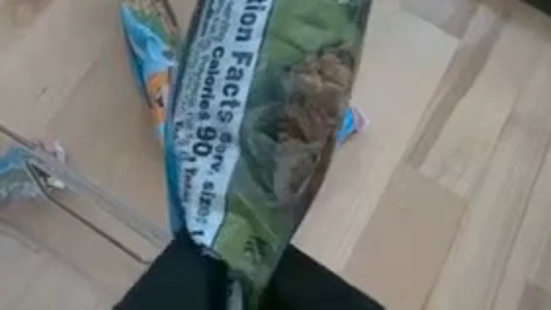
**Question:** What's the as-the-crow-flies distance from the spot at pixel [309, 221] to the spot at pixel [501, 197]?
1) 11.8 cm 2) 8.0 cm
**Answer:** 1

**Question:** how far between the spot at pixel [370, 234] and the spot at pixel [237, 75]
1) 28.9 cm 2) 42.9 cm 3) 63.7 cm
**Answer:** 1

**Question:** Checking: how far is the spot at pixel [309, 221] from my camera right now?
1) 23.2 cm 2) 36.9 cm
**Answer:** 2

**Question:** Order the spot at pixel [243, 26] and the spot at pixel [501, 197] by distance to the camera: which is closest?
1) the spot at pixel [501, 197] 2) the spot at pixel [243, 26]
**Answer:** 2

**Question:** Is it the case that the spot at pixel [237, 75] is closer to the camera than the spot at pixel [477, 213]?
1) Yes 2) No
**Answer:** 1

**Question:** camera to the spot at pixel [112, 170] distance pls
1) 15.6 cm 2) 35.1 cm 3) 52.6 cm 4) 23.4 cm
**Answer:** 2

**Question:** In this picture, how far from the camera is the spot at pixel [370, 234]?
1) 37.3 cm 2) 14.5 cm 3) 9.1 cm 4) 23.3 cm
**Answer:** 1

